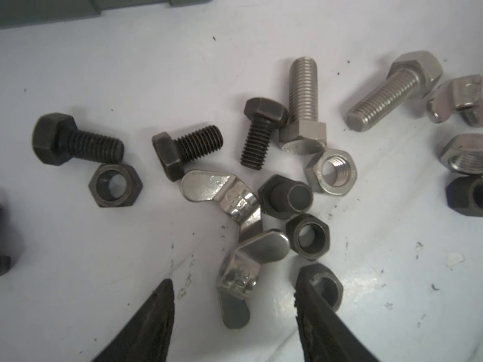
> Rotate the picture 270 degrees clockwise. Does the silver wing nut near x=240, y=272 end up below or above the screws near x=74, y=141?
above
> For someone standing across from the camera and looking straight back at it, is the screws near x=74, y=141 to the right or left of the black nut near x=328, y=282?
right
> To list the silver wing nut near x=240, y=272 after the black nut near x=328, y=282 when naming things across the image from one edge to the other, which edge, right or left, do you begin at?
right
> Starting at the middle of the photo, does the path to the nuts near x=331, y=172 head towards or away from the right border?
towards
